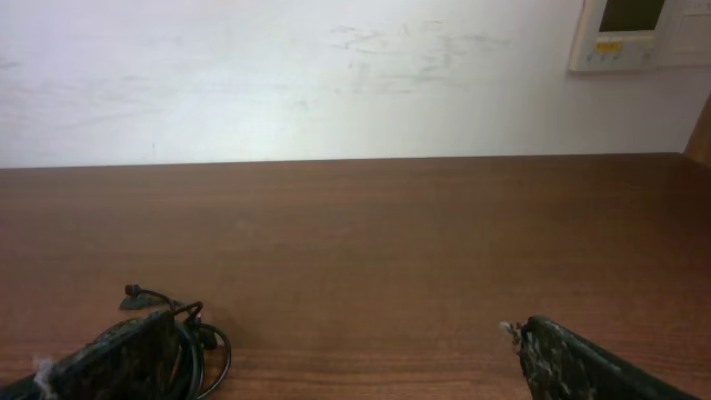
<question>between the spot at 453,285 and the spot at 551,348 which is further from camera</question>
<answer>the spot at 453,285</answer>
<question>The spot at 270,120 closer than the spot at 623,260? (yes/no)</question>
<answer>no</answer>
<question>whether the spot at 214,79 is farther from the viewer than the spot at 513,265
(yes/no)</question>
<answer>yes</answer>
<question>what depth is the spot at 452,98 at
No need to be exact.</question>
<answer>58 centimeters</answer>
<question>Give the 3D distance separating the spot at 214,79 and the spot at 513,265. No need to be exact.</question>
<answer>50 centimeters</answer>
